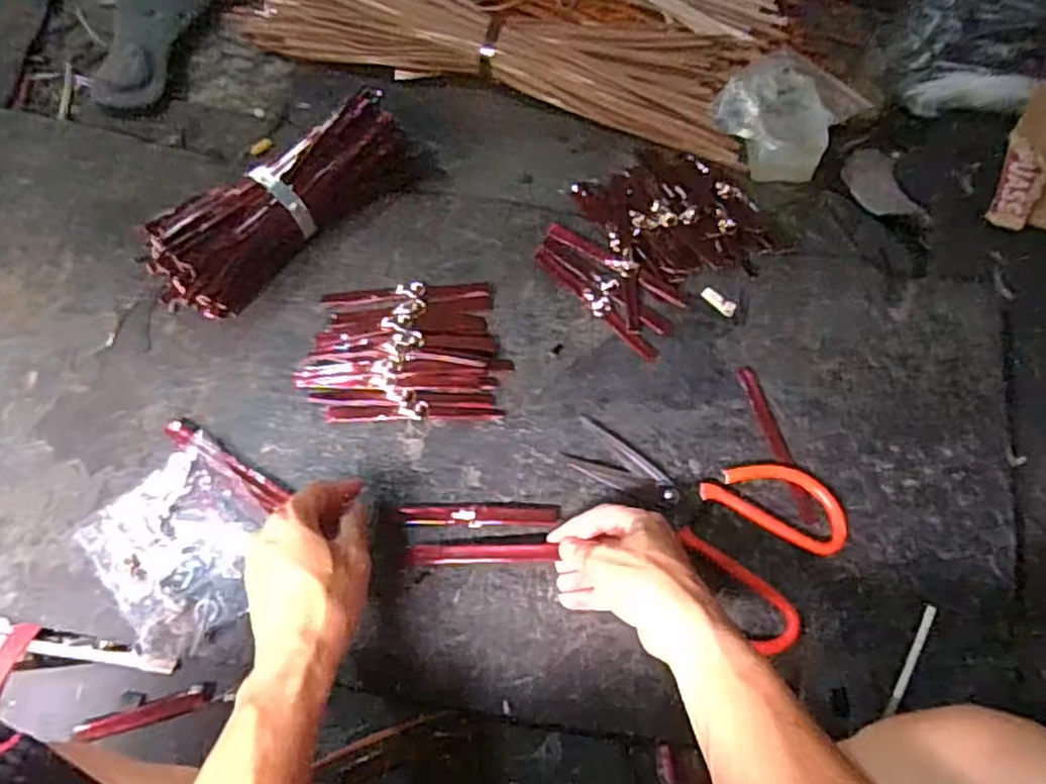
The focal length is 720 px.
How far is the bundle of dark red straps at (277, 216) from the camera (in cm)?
63.1
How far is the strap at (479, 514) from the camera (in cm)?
56.1
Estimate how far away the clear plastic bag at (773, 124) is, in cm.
72.4
